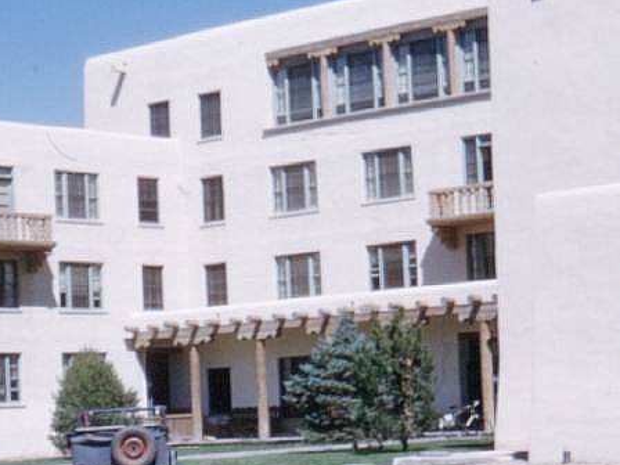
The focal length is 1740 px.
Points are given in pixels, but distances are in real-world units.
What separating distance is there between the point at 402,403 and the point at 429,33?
55.8 ft

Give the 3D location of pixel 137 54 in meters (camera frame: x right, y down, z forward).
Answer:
(-5.82, -6.02, 58.86)

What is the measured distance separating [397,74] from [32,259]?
12.3 m

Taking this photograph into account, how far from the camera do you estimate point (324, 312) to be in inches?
2010

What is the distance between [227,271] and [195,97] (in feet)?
19.1

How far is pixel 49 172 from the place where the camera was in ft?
174

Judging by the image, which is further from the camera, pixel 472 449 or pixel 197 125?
pixel 197 125

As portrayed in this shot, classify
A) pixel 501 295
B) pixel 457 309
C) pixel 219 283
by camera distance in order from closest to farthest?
1. pixel 501 295
2. pixel 457 309
3. pixel 219 283

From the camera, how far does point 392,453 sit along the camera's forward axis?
36393mm

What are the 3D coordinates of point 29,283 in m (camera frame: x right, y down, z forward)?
(-8.51, 1.53, 52.53)

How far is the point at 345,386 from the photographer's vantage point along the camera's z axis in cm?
3730

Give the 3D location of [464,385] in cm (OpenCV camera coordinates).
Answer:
(449, 446, 5118)

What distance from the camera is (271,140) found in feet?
181

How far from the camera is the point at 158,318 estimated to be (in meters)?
54.9

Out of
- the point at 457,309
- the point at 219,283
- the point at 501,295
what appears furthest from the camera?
the point at 219,283

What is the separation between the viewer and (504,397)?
105 ft

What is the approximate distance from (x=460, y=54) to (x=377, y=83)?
326 cm

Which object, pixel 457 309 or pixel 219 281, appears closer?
pixel 457 309

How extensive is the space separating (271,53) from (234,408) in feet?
38.0

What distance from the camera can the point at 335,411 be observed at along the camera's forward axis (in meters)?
37.6

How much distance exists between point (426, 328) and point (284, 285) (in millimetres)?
5731

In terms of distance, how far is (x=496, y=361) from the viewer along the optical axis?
50696 millimetres

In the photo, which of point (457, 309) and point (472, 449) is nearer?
point (472, 449)
